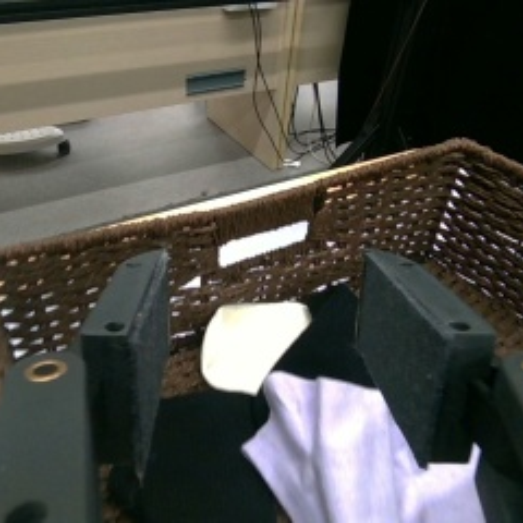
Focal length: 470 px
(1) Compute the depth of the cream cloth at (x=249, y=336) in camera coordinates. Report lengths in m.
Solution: Its depth is about 0.338 metres.
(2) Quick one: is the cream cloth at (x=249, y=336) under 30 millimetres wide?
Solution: no
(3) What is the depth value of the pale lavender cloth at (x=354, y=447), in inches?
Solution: Roughly 10.1 inches from the viewpoint.
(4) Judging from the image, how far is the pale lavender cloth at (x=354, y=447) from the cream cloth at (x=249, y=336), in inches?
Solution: Looks like 4.3 inches.
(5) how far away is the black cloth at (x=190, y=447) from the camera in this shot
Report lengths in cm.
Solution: 28.3 centimetres or so.
